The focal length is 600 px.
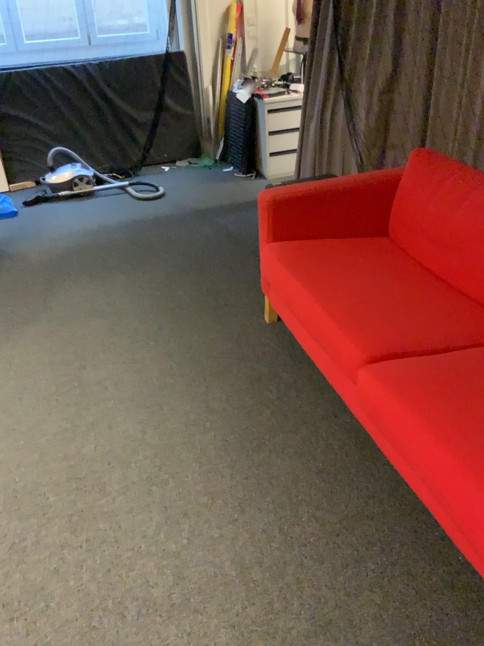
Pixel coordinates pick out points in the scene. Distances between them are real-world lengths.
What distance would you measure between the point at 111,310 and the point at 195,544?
60.1 inches

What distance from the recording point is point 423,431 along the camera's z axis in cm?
153

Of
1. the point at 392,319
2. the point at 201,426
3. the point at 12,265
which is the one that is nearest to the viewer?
the point at 392,319

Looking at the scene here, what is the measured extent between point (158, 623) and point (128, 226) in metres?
2.89

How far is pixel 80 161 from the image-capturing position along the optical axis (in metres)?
4.89

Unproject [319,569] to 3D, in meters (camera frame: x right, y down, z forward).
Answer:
(0.21, 0.68, 1.67)

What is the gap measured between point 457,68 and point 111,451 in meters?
2.26

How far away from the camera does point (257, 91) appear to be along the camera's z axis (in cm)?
463

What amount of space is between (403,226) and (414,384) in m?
1.04

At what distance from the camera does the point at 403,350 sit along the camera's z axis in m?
1.87

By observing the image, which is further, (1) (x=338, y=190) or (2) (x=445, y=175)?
(1) (x=338, y=190)

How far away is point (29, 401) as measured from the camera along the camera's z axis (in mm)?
2403

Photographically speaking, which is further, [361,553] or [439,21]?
[439,21]

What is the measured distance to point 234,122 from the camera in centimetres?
493

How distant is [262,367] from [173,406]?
0.43 m

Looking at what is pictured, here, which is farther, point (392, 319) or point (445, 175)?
point (445, 175)

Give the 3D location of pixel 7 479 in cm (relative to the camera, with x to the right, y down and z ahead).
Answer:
(-78, 52, 203)

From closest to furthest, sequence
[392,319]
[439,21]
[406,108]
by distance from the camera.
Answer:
1. [392,319]
2. [439,21]
3. [406,108]

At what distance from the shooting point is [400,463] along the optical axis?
1.58m

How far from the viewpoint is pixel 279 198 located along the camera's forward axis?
97.9 inches

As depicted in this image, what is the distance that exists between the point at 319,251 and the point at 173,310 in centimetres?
88

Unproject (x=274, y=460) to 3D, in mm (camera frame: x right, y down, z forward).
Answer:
(109, 462, 2044)

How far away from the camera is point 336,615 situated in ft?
5.11
